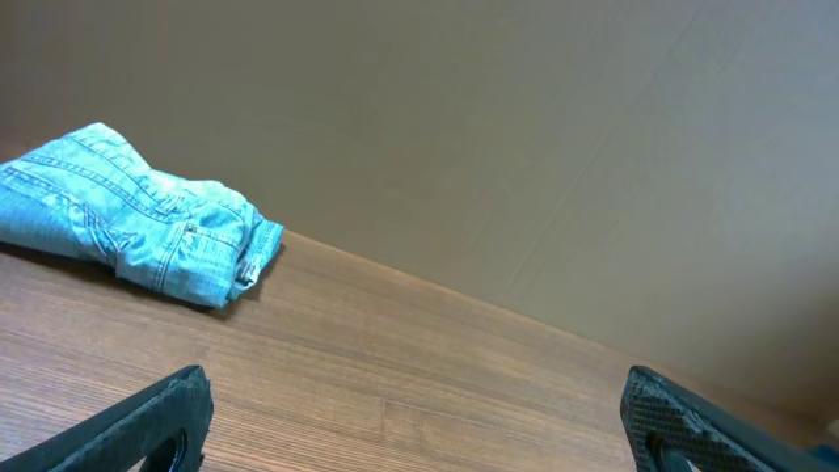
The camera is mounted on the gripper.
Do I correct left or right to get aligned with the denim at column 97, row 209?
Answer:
Left.
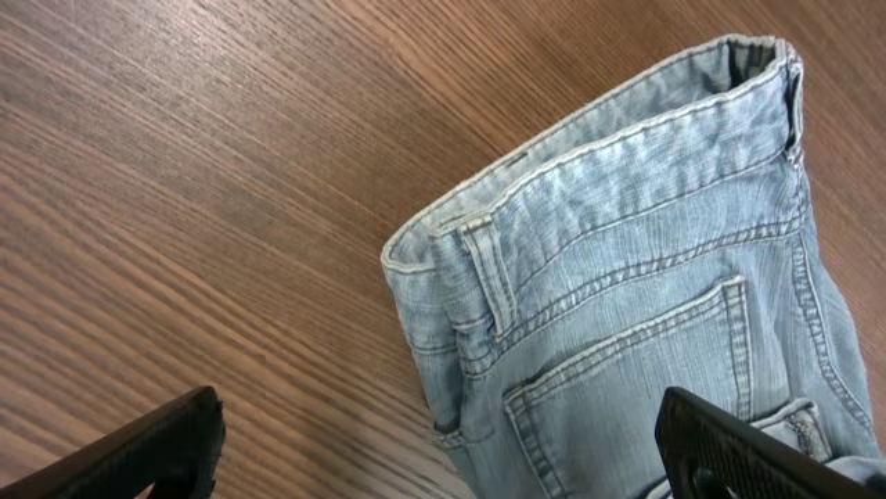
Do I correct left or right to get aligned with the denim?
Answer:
Right.
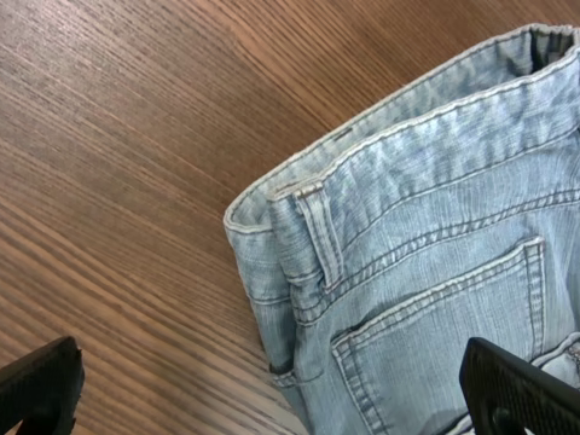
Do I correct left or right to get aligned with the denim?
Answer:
Right.
